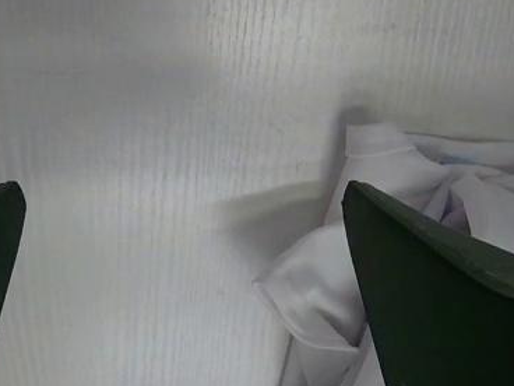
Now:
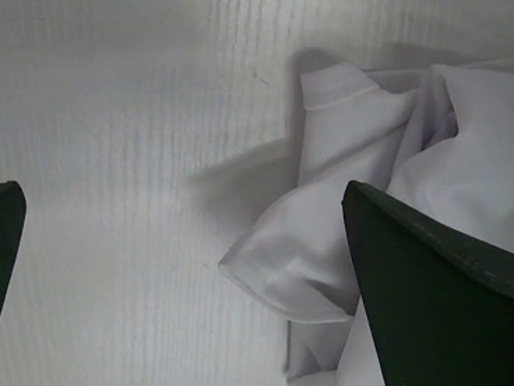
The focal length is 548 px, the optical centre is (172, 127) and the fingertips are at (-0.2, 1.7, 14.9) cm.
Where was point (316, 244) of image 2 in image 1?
[331, 280]
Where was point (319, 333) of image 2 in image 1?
[320, 361]
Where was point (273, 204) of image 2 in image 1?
[303, 237]
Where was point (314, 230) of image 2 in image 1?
[333, 267]
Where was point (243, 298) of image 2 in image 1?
[256, 323]
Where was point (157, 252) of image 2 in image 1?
[181, 277]
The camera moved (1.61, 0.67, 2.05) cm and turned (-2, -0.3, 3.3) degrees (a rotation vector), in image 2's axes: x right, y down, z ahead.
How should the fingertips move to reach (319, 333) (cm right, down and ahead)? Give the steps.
Same point in image 1: (320, 361)
Lens distortion: too large to triangulate
Depth ≈ 25.7 cm
Right of the camera ≈ 7.0 cm
Down from the camera ≈ 9.8 cm
Offset = (right, down, depth) − fingertips = (7.0, 9.8, 25.7) − (-0.2, 1.7, 14.9) = (7.2, 8.1, 10.8) cm
Between the fingers? no
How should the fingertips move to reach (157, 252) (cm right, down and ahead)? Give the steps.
Same point in image 1: (181, 277)
Lens distortion: small
Corrected for the turn = (181, 277) rotated by (2, 0.3, -3.3) degrees = (192, 256)
Shift in x = 192 − 157 = 35 px
Pixels from centre = 192 − 172 = 20 px
Depth = (focal length × move right − pixels from centre × move ahead) ÷ shift = (548 × 1.61 − 20 × 2.05) ÷ 35 = (882.28 − 41) ÷ 35 = 841.28 ÷ 35 = 24.0 cm
Right of the camera = (x − centre x) × depth ÷ focal length = (157 − 172) × 24.0 ÷ 548 = -0.7 cm
Down from the camera = (y − centre y) × depth ÷ focal length = (252 − 127) × 24.0 ÷ 548 = 5.5 cm
Offset = (right, down, depth) − fingertips = (-0.7, 5.5, 24.0) − (-0.2, 1.7, 14.9) = (-0.5, 3.8, 9.1) cm
Between the fingers? no
